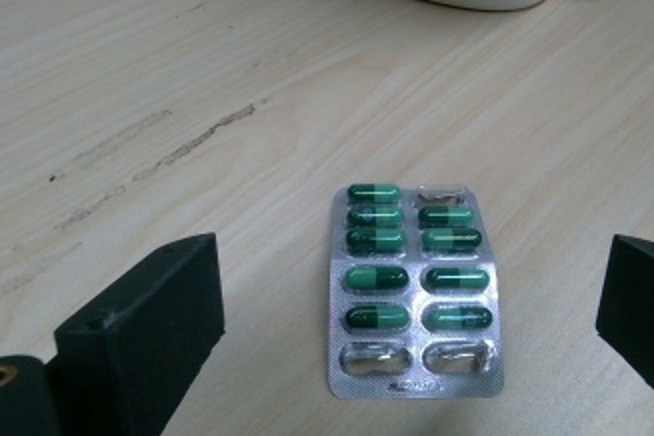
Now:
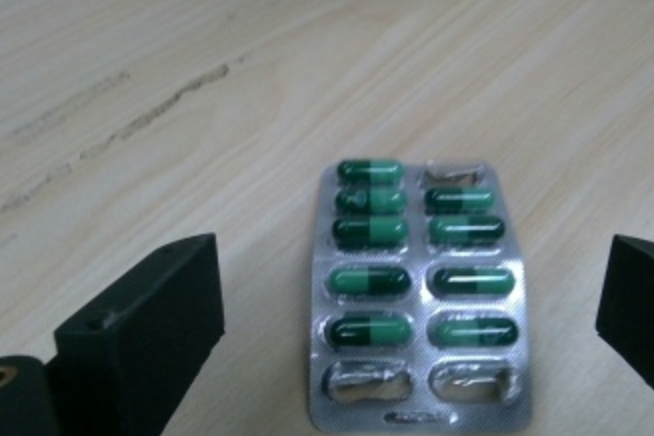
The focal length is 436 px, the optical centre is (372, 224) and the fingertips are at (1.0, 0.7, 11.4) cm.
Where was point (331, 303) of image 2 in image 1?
[345, 296]
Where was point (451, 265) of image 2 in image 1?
[439, 266]
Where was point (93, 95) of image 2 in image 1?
[141, 128]
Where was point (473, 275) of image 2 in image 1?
[456, 274]
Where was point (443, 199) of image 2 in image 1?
[432, 215]
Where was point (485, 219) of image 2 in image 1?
[466, 231]
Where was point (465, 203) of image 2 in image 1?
[450, 219]
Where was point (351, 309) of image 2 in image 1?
[361, 300]
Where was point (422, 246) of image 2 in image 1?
[417, 252]
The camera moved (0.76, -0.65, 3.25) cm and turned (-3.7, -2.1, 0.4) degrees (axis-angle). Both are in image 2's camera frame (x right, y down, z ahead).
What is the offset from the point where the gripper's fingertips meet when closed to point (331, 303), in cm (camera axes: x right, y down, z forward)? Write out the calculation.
In image 1: (345, 296)
Lens distortion: small
With the camera's turn undone = (345, 296) rotated by (3.7, 2.1, -0.4) degrees = (362, 267)
Disparity in y = 267 - 303 = -36 px
Pixels from centre = 267 - 224 = 43 px
Depth = (focal length * move down - pixels from centre * move ahead) / disparity = (436 * (-0.65) - 43 * 3.25) / (-36) = (-283.4 - 139.75) / (-36) = -423.15 / (-36) = 11.8 cm
Right of the camera = (x - centre x) * depth / focal length = (331 - 372) * 11.8 / 436 = -1.1 cm
Down from the camera = (y - centre y) * depth / focal length = (303 - 224) * 11.8 / 436 = 2.1 cm
Offset = (right, down, depth) - fingertips = (-1.1, 2.1, 11.8) - (1.0, 0.7, 11.4) = (-2.1, 1.4, 0.4) cm
Would closing now pinch that exact spot? maybe
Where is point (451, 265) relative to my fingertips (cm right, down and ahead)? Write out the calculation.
In image 1: (439, 266)
Lens distortion: small
With the camera's turn undone = (439, 266) rotated by (3.7, 2.1, -0.4) degrees = (455, 237)
Disparity in y = 237 - 265 = -28 px
Pixels from centre = 237 - 224 = 13 px
Depth = (focal length * move down - pixels from centre * move ahead) / disparity = (436 * (-0.65) - 13 * 3.25) / (-28) = (-283.4 - 42.25) / (-28) = -325.65 / (-28) = 11.6 cm
Right of the camera = (x - centre x) * depth / focal length = (451 - 372) * 11.6 / 436 = 2.1 cm
Down from the camera = (y - centre y) * depth / focal length = (265 - 224) * 11.6 / 436 = 1.1 cm
Offset = (right, down, depth) - fingertips = (2.1, 1.1, 11.6) - (1.0, 0.7, 11.4) = (1.1, 0.4, 0.2) cm
Would closing now pinch that exact spot? yes
